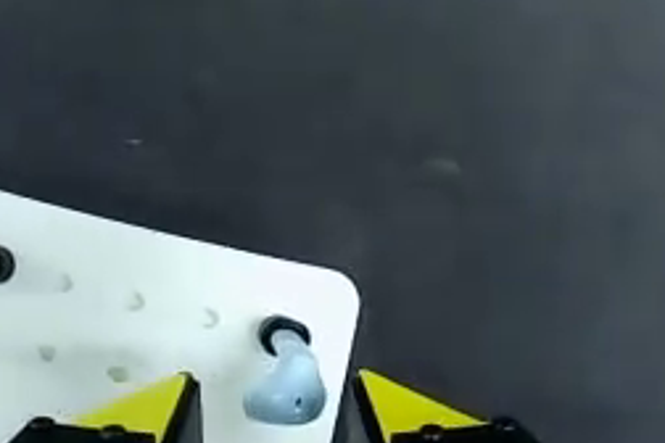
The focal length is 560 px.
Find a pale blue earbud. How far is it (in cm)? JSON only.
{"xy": [286, 396], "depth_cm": 11.1}
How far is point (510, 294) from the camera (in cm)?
16.7
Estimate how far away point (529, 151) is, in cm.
17.9
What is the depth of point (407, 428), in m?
0.090
